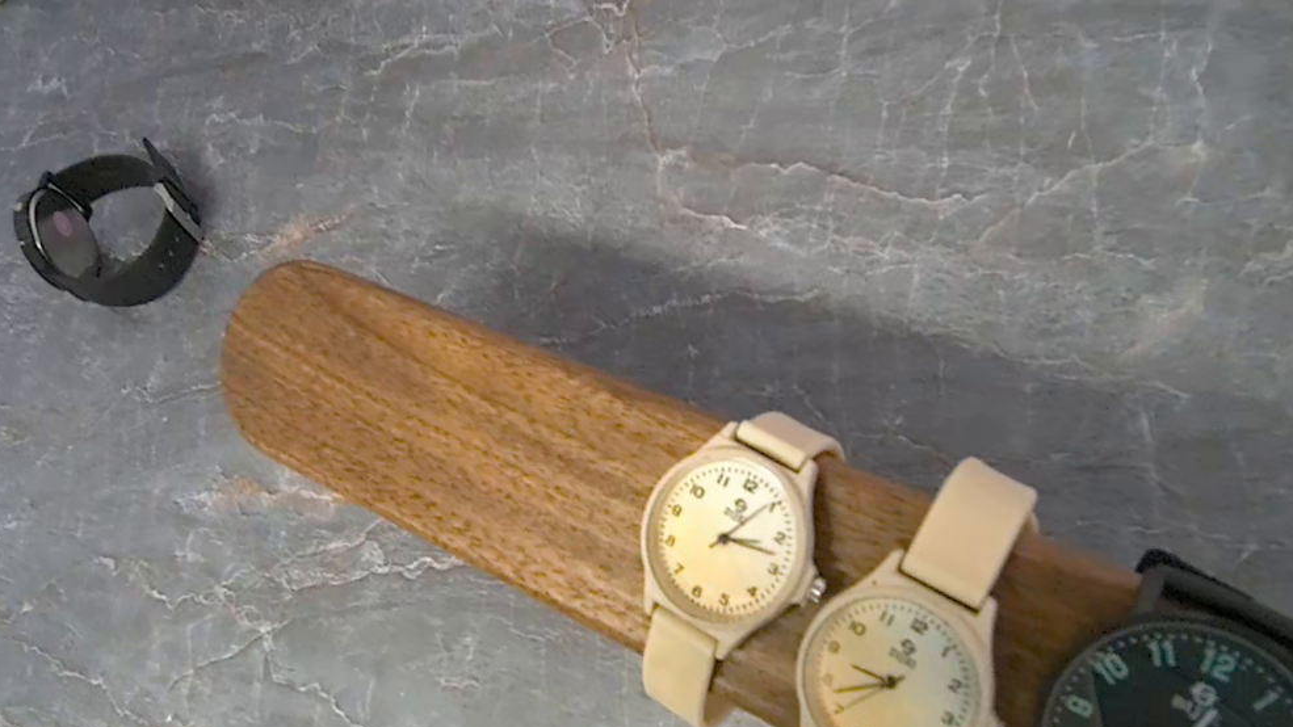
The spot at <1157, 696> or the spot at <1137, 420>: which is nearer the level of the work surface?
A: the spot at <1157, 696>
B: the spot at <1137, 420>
B
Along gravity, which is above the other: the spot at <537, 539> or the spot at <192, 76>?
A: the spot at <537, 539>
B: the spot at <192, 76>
A
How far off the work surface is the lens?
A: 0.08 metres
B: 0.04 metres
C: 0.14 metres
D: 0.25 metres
D
